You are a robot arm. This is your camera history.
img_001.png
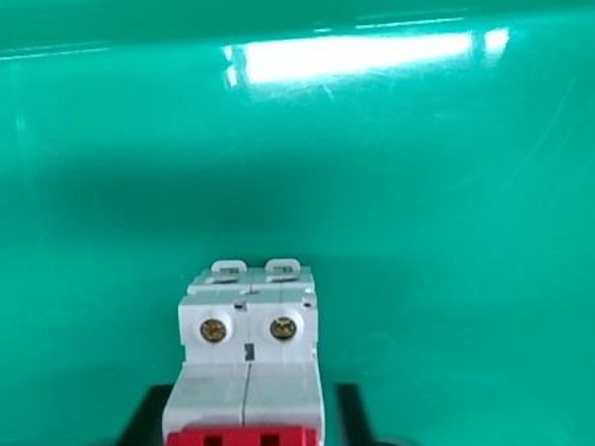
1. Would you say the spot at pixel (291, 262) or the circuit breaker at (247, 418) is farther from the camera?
spot at pixel (291, 262)
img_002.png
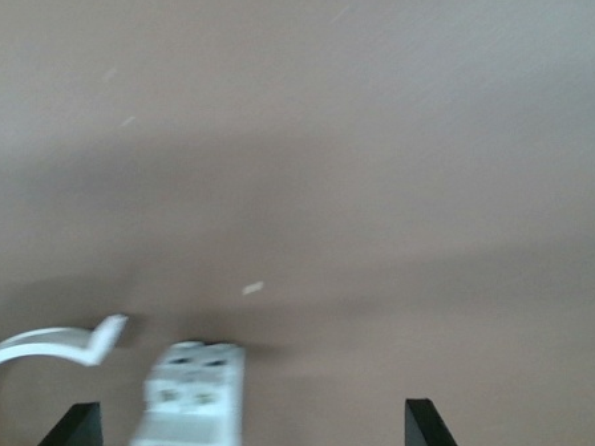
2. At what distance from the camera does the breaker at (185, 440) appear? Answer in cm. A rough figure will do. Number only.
23
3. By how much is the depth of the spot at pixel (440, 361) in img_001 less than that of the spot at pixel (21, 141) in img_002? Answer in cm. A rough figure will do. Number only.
7
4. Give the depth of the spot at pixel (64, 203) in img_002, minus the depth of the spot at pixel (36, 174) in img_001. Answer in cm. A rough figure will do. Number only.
9
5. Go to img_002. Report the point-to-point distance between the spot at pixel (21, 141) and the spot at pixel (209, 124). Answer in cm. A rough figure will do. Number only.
9
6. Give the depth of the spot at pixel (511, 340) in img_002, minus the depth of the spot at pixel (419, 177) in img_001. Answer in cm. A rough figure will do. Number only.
10
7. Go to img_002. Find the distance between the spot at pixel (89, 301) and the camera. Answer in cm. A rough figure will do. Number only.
27
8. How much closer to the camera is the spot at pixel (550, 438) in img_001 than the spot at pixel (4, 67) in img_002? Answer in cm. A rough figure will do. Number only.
6
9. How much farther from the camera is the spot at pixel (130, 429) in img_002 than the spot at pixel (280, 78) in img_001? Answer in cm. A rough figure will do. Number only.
12
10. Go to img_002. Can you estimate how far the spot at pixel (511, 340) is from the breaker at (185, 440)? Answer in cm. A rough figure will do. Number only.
17
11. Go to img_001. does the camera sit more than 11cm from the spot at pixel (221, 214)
Yes
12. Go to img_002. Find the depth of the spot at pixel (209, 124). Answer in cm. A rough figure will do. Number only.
25
